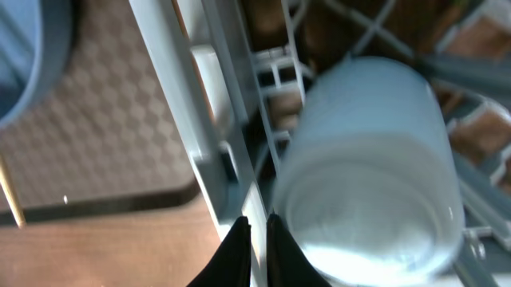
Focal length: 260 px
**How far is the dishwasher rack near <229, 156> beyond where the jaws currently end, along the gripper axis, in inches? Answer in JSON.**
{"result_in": 1.3}

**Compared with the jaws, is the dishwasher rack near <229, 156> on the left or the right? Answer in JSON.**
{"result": "left"}

